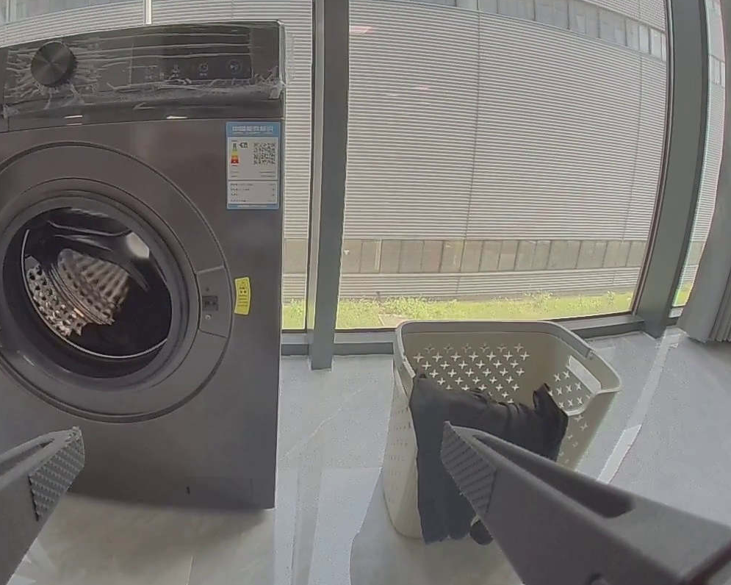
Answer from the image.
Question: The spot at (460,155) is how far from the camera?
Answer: ~45.5 inches

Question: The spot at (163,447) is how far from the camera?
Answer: ~22.5 inches

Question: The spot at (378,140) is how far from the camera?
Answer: ~42.2 inches

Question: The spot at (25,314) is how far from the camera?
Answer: ~18.0 inches

